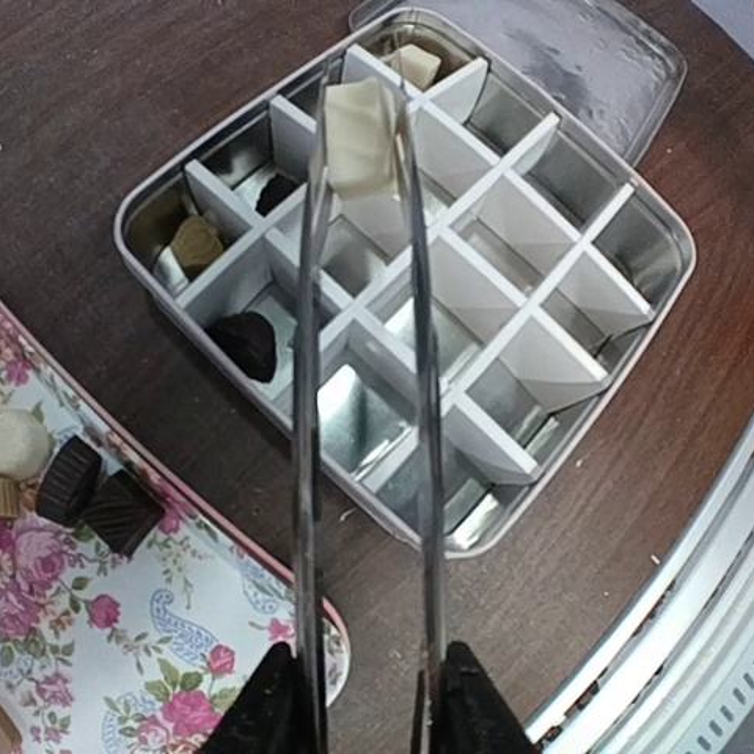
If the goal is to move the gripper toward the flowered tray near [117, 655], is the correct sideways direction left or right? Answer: Left
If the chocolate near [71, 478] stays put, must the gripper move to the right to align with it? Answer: No
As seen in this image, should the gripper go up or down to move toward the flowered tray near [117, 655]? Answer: Down
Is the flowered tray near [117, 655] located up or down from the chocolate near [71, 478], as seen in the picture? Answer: Down
